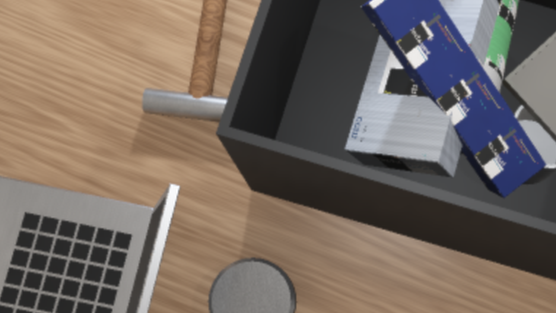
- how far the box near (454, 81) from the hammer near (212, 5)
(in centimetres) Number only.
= 32.3
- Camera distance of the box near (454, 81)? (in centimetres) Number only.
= 51.4
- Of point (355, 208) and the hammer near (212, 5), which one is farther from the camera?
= hammer near (212, 5)
